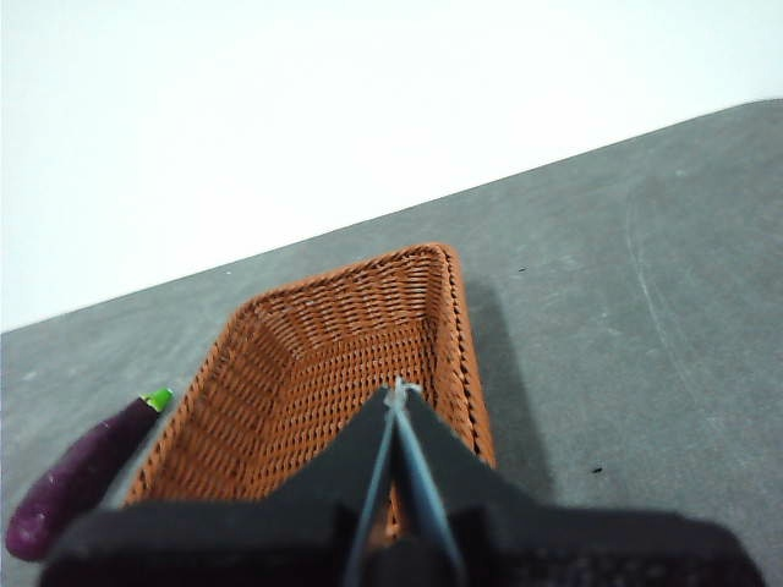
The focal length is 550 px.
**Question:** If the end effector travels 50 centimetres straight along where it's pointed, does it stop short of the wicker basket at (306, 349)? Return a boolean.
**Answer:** False

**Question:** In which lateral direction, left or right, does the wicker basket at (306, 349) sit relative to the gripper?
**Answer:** Left

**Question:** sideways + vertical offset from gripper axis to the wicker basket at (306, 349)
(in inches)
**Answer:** Left by 3.2 inches, down by 5.7 inches

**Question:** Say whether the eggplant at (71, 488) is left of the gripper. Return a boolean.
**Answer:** True

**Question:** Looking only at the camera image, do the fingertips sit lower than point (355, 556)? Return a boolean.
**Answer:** False

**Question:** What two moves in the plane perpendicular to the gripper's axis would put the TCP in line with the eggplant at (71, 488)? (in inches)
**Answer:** Left by 8.8 inches, down by 7.5 inches

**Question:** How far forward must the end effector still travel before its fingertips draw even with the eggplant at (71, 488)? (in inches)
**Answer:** 7.4 inches

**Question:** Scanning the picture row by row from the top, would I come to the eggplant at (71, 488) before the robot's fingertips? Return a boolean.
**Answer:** False

